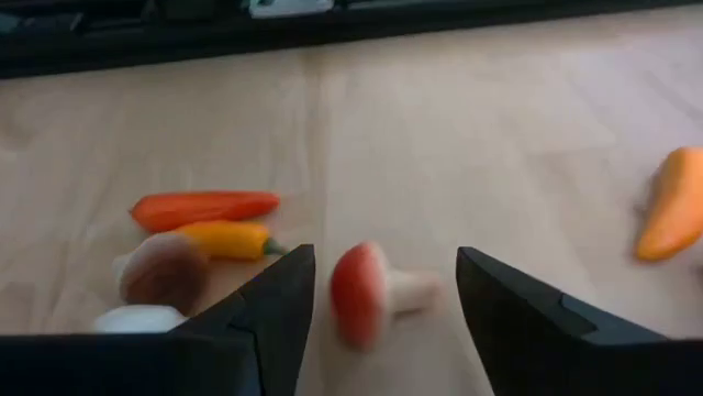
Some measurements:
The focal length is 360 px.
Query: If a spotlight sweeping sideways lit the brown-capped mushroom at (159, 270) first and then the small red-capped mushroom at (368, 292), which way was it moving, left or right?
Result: Right
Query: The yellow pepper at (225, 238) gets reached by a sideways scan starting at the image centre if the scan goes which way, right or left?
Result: Left
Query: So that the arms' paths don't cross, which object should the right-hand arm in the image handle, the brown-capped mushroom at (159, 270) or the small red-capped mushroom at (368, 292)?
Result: The small red-capped mushroom
